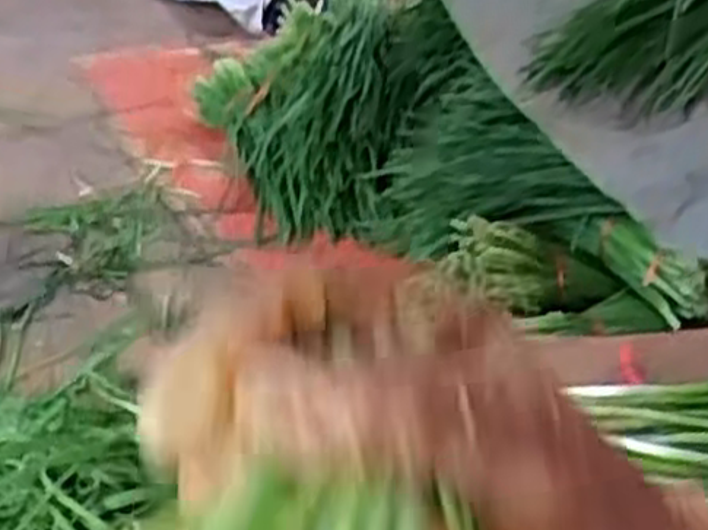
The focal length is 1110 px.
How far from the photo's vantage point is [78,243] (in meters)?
1.454

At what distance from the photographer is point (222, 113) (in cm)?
177.9

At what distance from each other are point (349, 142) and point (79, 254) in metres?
0.376

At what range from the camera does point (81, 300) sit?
134.1 cm

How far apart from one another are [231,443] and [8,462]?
667mm

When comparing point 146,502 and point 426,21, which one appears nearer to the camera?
point 146,502

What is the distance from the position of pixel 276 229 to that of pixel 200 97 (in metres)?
0.378

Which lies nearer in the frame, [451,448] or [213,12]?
[451,448]

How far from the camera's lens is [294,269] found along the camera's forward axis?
136.0 cm

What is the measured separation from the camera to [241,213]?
5.019 feet

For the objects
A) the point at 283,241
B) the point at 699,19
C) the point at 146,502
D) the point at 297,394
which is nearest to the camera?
the point at 297,394

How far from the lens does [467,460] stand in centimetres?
20.8

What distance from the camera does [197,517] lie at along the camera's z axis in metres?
0.211

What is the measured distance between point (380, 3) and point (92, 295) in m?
0.628

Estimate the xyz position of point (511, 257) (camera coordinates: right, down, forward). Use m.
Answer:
(0.163, -0.008, 1.151)

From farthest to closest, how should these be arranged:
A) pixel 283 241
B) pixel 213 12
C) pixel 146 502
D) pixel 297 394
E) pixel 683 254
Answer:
pixel 213 12 → pixel 283 241 → pixel 683 254 → pixel 146 502 → pixel 297 394

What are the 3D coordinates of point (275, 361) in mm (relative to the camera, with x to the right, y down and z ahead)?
(-15, 18, 211)

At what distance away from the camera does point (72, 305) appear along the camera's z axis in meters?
1.329

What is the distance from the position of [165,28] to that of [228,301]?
39.14 inches

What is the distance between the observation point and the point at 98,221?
1505mm

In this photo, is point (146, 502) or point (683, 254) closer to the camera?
point (146, 502)

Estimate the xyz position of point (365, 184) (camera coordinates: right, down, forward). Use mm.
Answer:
(15, -102, 1421)

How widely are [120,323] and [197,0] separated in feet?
4.053
